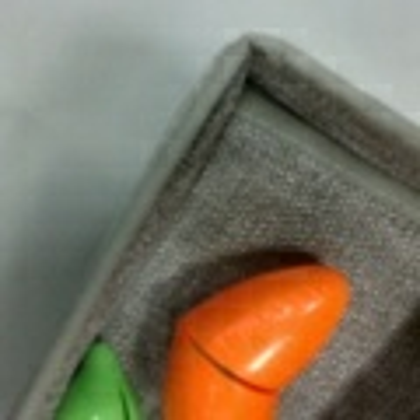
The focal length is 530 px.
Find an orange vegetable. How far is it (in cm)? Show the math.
Location: (257, 341)
Edges: (173, 343), (320, 343)
Size in the image = 320 - 173 = 147 px
True size ≈ 4.2 cm
Distance = focal length × true size / size in the image = 530 × 4.2 / 147 = 15.1 cm
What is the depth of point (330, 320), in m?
0.15
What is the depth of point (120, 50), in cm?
23.8
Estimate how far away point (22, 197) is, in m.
0.25
